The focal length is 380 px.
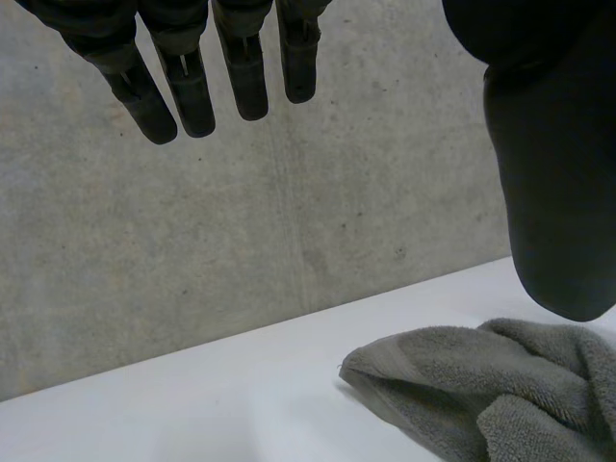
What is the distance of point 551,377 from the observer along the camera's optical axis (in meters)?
0.313

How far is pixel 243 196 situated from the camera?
2.152ft

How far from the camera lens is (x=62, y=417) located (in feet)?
1.695

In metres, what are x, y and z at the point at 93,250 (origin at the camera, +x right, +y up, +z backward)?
(-0.343, -0.026, -0.598)

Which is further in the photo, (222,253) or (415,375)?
(222,253)

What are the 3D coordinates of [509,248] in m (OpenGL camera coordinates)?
(0.452, -0.033, -0.847)

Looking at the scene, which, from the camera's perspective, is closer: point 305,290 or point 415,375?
point 415,375

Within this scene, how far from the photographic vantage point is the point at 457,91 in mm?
752

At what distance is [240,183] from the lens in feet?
2.135

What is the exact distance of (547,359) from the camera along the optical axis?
1.124ft

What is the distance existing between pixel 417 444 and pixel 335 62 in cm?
59.7

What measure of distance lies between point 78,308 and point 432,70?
2.497 ft

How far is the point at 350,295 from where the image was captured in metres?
0.744

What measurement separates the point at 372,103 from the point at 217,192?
33.0 centimetres

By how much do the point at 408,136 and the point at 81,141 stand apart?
1.857 ft

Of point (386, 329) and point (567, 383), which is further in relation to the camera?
point (386, 329)

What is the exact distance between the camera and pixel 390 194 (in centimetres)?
73.9

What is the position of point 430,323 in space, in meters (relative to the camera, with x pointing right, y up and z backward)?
(0.201, -0.149, -0.624)

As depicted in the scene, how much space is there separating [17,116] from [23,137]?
29 millimetres

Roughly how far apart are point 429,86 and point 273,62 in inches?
12.17

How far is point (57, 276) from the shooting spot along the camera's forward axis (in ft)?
1.929
